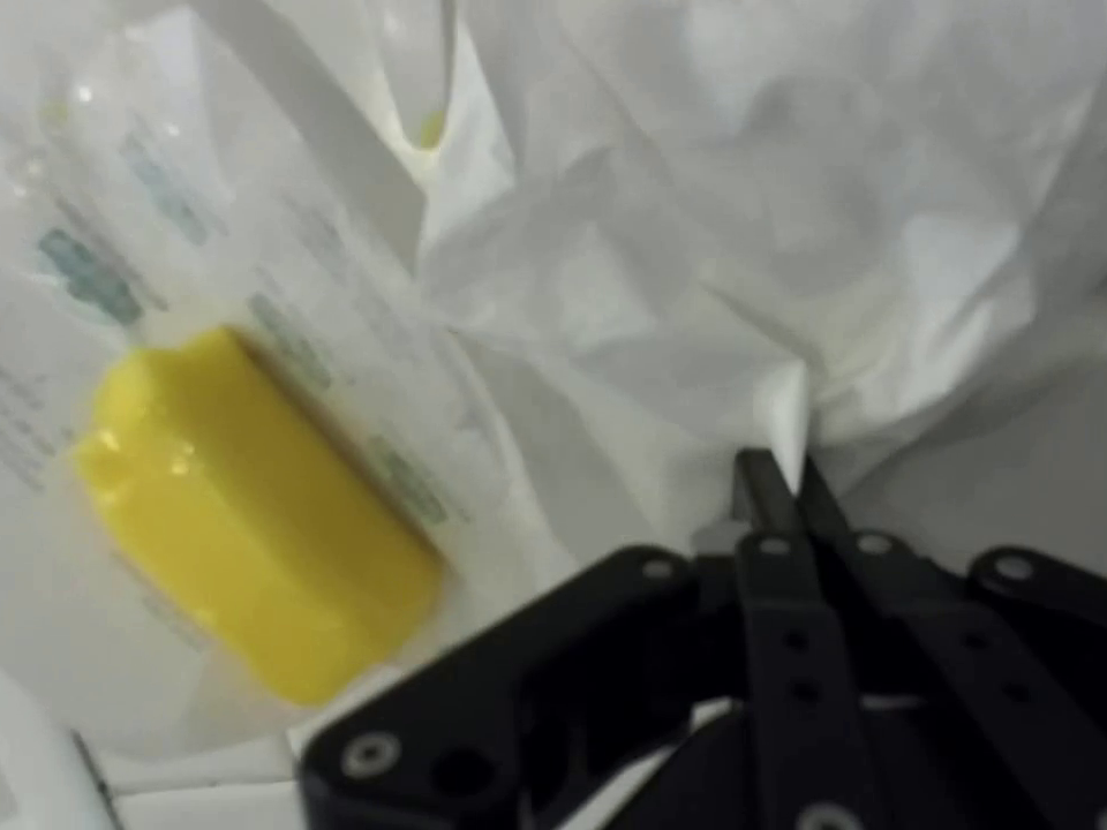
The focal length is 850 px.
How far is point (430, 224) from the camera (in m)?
0.156
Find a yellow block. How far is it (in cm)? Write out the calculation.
Location: (247, 520)
Endpoints: (111, 370), (380, 661)
Size in the image = sqrt((380 - 111)**2 + (661 - 370)**2) = 396 px
Actual size ~ 7.4 cm
Distance = focal length * actual size / size in the image = 850 * 7.4 / 396 = 15.9 cm
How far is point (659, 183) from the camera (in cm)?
15.2
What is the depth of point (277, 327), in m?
0.171
